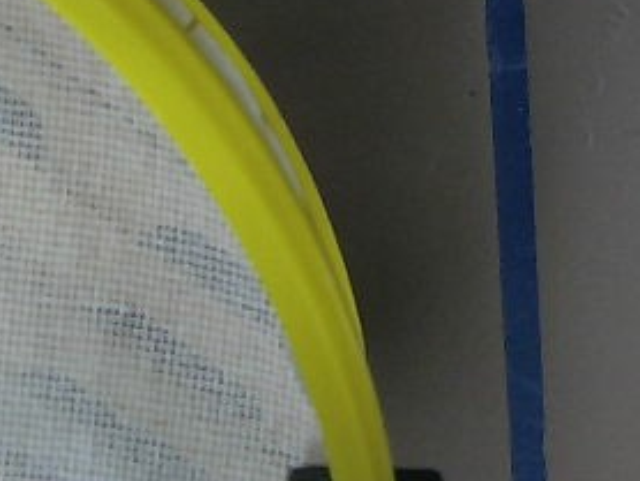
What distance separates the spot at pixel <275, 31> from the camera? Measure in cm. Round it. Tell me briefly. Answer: 27 centimetres.
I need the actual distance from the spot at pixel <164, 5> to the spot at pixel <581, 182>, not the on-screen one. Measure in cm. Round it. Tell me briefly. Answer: ~18 centimetres
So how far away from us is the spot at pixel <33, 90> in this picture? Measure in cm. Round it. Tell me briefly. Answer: Maybe 16 centimetres.
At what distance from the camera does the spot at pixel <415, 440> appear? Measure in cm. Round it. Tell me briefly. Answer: Somewhere near 31 centimetres.
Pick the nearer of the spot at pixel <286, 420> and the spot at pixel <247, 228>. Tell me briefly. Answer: The spot at pixel <247, 228>, it seems.
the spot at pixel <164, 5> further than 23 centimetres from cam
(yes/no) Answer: No.
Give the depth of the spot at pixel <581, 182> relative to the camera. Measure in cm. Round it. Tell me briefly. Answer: 29 centimetres from the camera.
